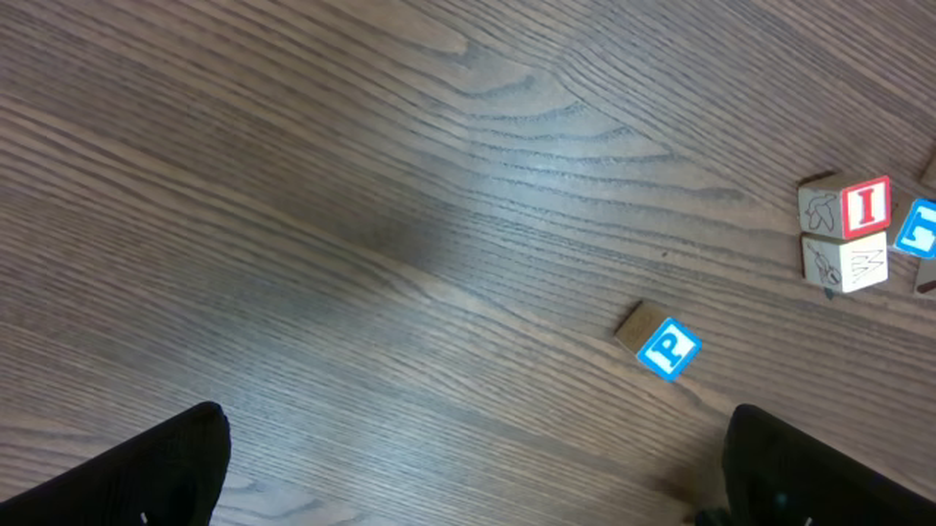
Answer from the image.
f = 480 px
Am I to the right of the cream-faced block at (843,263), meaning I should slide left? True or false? false
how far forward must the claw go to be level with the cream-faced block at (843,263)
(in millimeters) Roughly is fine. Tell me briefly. 176 millimetres more.
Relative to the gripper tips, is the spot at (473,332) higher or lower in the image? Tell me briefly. The spot at (473,332) is higher in the image.
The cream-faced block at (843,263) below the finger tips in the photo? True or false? False.
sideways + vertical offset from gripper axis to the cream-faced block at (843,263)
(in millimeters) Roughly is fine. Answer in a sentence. Shift 217 millimetres right and 48 millimetres down.
